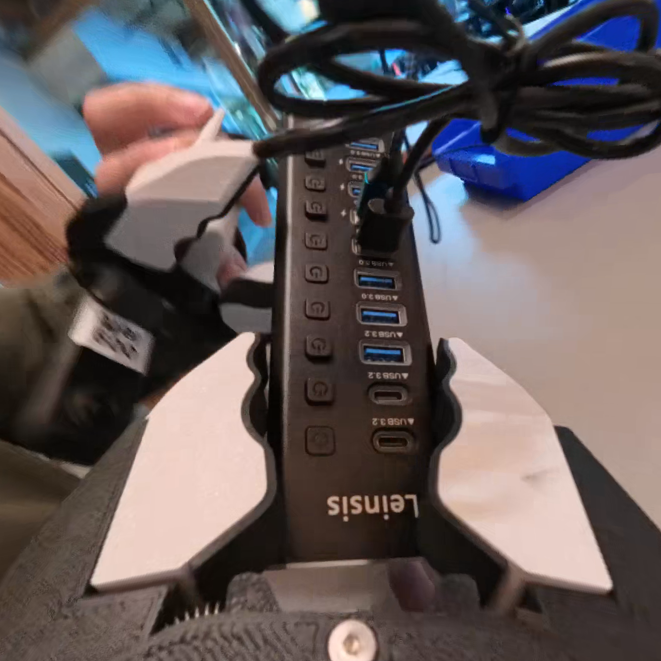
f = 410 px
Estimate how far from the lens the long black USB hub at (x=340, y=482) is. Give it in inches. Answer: 4.1 inches
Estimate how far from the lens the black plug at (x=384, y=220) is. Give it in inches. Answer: 5.3 inches
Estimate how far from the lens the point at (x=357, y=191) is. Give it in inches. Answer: 6.0 inches
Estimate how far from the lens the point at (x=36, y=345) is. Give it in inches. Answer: 15.2 inches
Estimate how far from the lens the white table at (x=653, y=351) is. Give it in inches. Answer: 7.8 inches
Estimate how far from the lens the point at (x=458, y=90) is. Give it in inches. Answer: 4.0 inches
